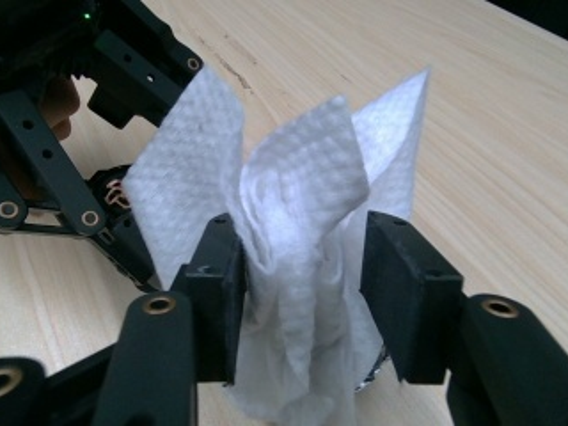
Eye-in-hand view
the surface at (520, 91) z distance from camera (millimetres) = 339
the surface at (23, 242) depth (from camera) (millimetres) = 202
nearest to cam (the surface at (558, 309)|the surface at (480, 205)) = surface at (558, 309)
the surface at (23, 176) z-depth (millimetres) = 128
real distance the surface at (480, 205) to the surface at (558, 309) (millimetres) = 73
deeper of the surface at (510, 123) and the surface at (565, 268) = surface at (510, 123)
